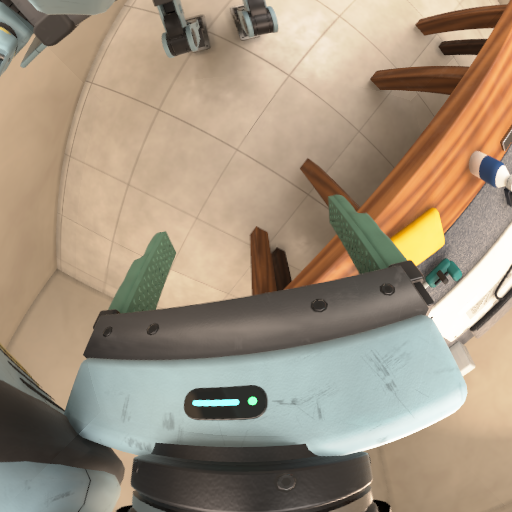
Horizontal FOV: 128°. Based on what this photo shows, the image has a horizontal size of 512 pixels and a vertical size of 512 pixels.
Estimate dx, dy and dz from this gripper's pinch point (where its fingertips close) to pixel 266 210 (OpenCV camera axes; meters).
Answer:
(0.064, -0.232, 1.107)

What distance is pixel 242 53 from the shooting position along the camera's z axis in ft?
2.458

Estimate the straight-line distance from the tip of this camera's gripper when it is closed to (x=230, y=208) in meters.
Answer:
1.124

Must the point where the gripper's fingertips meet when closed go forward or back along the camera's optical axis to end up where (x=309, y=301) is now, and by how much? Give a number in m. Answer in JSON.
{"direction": "back", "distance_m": 0.090}

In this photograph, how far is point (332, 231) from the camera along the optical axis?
1356 mm

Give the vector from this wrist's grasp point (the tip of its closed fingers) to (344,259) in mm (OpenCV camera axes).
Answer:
(223, 29, 382)

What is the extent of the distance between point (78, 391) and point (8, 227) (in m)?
1.357

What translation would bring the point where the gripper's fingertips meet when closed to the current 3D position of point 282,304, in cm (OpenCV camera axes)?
(1.3, 3.4, -8.8)

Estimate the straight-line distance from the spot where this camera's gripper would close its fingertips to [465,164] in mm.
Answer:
606

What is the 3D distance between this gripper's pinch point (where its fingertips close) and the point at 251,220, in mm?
1156

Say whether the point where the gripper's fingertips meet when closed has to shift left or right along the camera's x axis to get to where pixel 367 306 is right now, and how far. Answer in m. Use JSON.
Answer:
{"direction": "right", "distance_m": 0.036}

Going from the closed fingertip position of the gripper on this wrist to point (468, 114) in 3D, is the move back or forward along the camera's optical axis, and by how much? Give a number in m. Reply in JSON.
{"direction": "forward", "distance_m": 0.140}

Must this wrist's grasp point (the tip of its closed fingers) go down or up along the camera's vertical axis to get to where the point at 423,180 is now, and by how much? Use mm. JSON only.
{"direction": "up", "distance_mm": 151}

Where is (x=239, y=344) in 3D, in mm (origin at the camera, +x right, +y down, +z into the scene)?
(-4, 22, 55)

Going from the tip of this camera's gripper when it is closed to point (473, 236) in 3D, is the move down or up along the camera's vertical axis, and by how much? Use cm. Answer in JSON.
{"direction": "up", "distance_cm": 4.2}

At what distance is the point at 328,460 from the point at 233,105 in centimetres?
115.4

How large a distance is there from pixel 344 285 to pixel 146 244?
1.487 meters

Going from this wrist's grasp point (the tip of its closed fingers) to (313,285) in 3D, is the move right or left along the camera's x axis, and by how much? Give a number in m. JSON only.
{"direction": "right", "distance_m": 0.023}

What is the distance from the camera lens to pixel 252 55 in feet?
2.484

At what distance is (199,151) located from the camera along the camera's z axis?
1037mm
